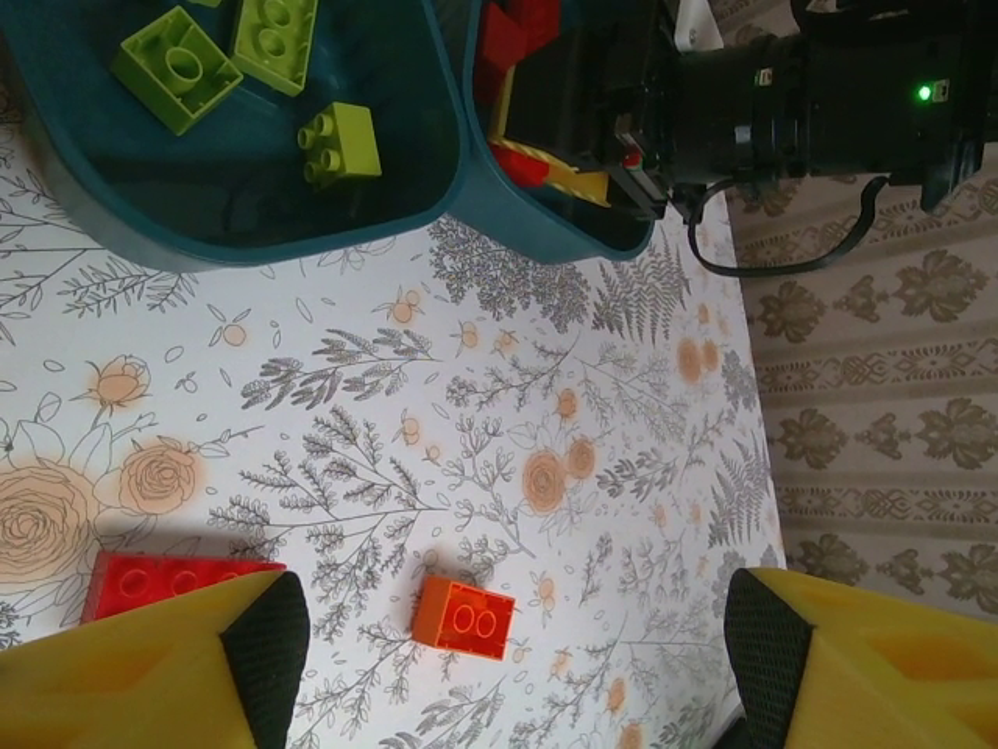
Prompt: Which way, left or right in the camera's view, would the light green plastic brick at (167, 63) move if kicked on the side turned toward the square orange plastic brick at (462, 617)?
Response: Left

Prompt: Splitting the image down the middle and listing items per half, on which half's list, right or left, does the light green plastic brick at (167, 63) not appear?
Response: Right

